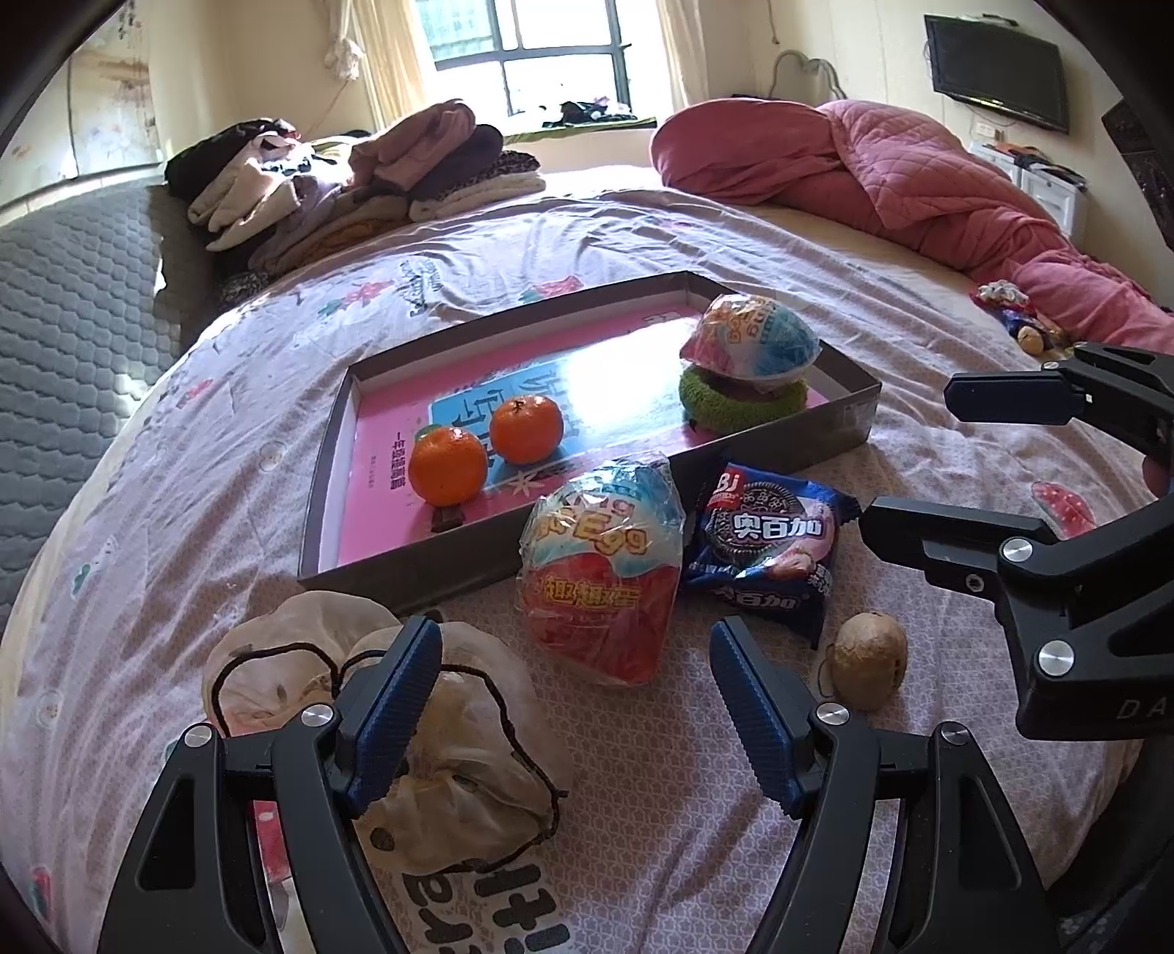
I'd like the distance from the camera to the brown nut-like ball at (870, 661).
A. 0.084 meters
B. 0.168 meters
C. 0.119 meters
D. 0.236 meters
C.
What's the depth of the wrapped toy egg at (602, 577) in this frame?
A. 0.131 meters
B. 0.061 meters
A.
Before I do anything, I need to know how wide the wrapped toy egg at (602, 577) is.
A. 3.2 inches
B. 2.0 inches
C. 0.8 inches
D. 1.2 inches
B.
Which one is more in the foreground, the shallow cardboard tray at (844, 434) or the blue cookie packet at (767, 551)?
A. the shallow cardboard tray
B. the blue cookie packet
B.
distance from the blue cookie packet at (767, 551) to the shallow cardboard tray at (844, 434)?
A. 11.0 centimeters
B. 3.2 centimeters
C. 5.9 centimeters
A.
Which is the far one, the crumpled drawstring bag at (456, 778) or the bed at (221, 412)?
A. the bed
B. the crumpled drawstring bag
A.
